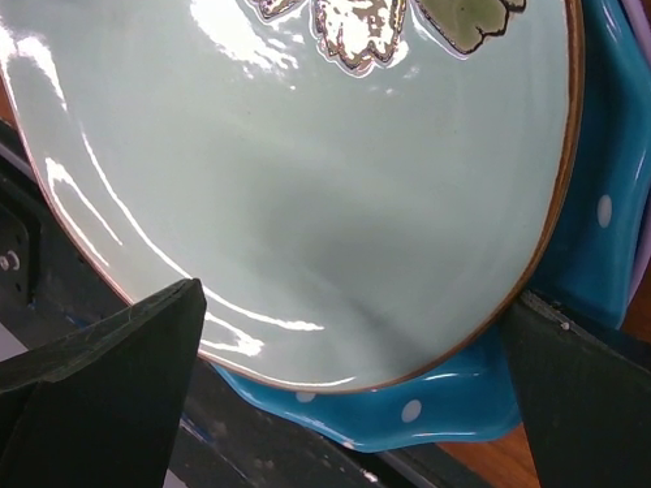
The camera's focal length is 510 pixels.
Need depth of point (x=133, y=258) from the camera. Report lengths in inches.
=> 7.8 in
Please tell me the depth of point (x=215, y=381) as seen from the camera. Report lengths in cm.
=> 27.8 cm
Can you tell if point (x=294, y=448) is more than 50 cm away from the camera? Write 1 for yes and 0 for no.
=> 0
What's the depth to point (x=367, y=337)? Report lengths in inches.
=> 6.4 in
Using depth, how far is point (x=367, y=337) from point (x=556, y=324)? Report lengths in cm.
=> 6.8 cm
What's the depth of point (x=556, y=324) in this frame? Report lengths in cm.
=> 10.5 cm
